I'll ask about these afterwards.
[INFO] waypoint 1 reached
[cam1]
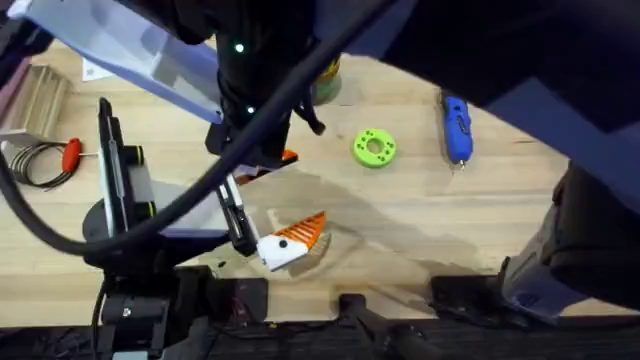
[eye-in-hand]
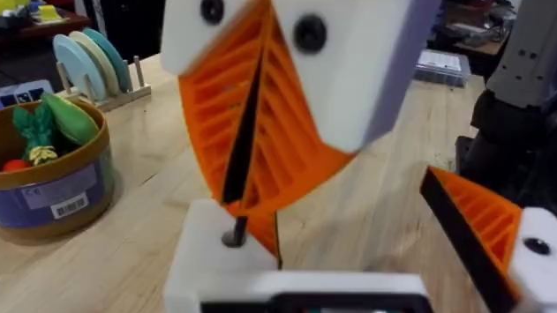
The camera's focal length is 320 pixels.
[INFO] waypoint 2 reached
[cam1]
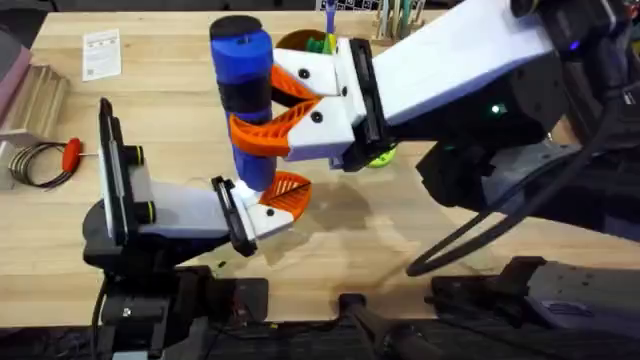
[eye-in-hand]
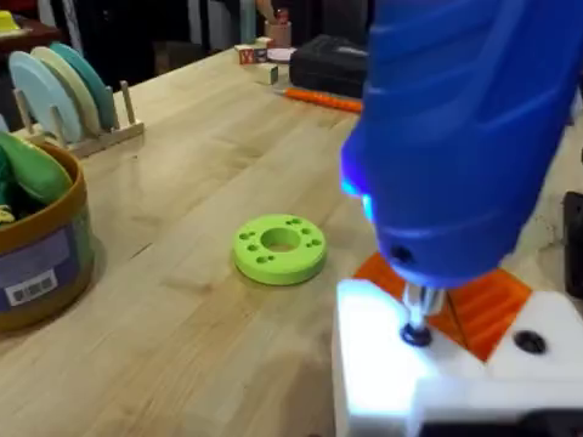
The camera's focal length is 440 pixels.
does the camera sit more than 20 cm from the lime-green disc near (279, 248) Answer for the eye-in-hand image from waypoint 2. yes
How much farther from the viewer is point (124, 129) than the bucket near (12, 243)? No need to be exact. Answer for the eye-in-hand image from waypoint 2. 31 cm
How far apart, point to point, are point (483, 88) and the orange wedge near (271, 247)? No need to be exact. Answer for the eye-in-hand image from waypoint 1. 84 cm
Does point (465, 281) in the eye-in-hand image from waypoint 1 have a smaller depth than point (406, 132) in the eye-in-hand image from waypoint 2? no
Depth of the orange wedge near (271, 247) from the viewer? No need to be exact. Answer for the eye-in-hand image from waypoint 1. 14 cm
